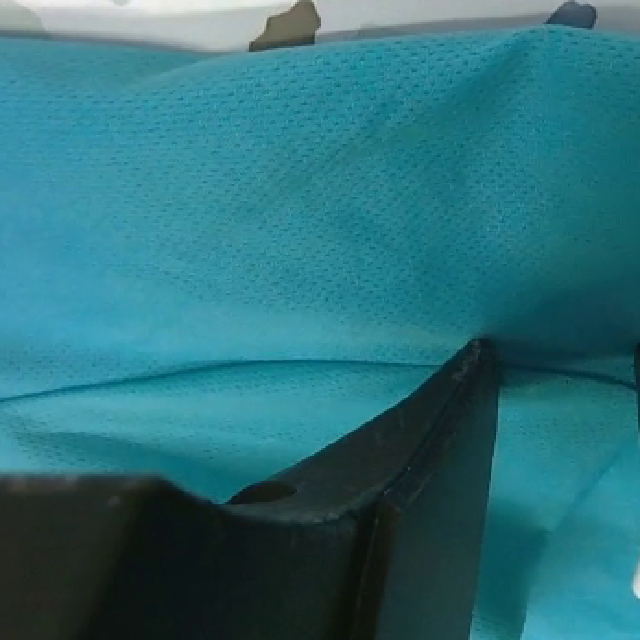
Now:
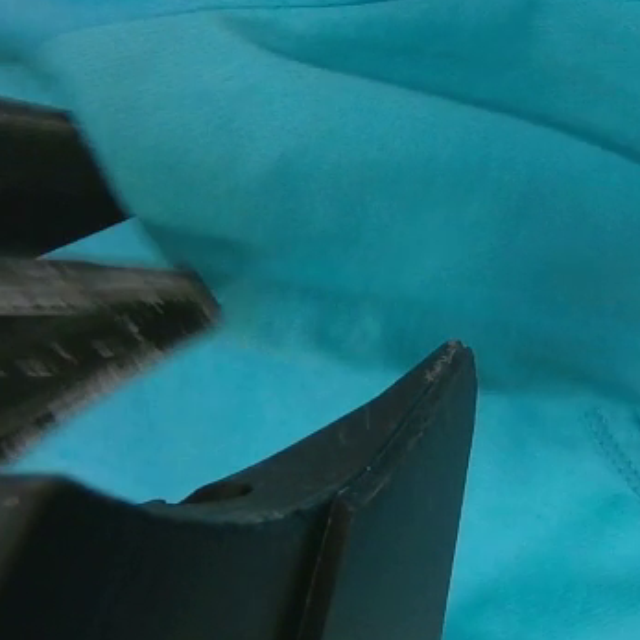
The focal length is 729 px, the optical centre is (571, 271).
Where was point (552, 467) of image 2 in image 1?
hidden
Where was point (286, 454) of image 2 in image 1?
on the gripper
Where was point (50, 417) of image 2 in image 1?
moved
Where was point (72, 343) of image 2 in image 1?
moved
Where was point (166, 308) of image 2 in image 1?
moved
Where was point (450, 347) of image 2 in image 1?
on the gripper
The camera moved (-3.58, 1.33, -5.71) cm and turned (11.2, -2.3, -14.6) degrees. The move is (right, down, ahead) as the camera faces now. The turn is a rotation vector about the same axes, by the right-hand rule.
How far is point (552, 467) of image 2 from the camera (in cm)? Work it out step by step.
In image 1: hidden, so can't triangulate
Depth by eye ≈ 22.0 cm
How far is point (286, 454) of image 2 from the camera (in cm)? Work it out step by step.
In image 1: it moves with the camera, so can't triangulate
Depth by eye ≈ 8.8 cm
